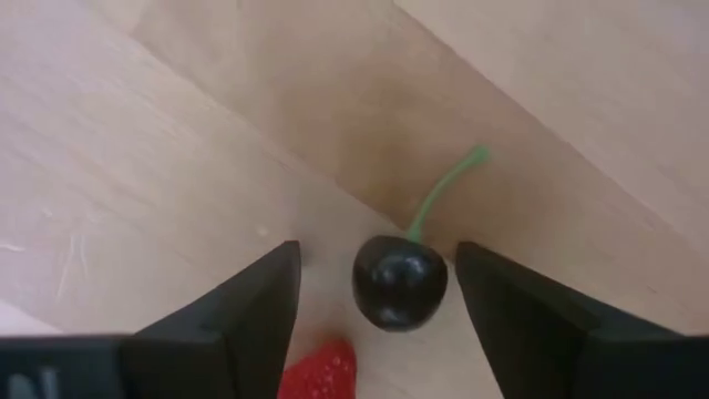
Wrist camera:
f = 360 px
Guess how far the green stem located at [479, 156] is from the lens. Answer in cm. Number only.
10.6
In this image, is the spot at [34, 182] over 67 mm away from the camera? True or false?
True
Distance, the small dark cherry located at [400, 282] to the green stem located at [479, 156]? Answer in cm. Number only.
4.4
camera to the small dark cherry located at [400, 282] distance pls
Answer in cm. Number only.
9.7
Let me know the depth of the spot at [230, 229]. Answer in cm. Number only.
11.1
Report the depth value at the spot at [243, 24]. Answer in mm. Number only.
98
